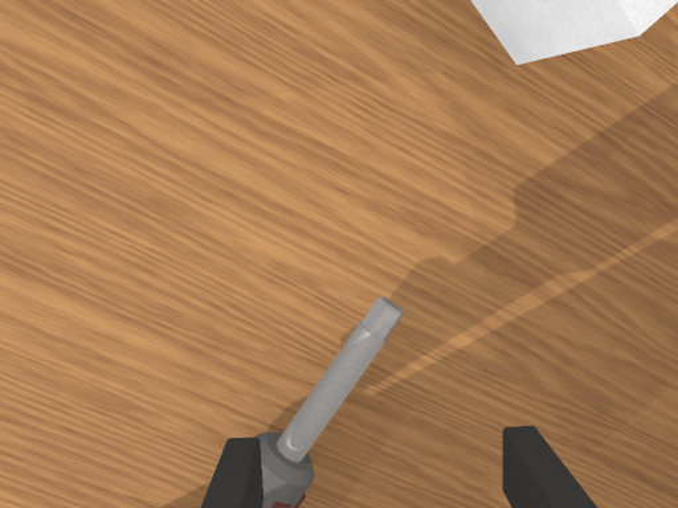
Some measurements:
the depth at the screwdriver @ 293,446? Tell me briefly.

I'd say 16.3 cm.

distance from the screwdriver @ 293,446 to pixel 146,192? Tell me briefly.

Approximately 8.7 cm.

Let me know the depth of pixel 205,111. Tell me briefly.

Around 15.4 cm.

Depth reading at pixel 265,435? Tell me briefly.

Maybe 16.9 cm.

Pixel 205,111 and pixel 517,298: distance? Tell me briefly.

That's roughly 11.4 cm.

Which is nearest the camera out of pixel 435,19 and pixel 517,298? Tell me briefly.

Pixel 435,19 is closest.

